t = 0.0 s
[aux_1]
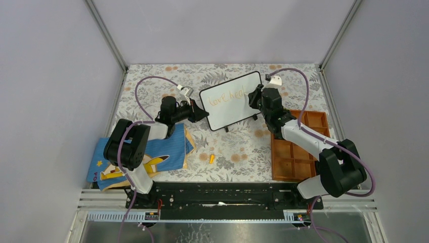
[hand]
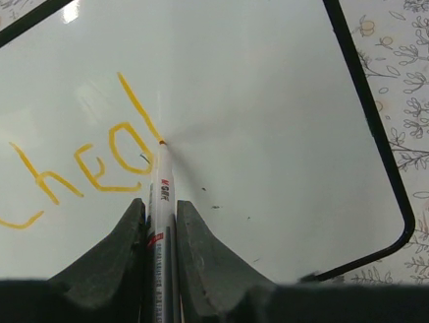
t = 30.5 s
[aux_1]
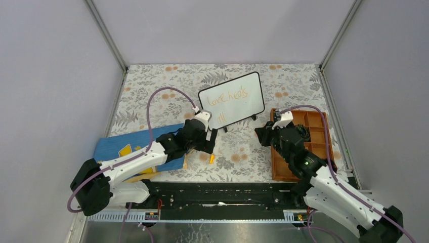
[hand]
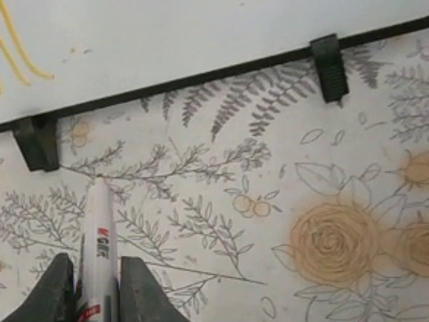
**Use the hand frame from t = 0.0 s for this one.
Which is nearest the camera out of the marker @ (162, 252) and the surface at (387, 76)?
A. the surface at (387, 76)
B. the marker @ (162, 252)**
B.

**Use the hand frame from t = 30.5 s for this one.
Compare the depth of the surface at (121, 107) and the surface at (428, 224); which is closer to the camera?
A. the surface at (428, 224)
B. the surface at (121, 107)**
A.

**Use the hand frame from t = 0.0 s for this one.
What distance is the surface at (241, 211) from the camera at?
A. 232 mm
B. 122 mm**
A.

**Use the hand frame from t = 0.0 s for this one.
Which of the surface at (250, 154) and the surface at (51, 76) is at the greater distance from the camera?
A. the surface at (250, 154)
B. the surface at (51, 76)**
A.

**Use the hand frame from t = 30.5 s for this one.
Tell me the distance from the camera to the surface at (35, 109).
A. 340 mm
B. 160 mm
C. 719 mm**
A.

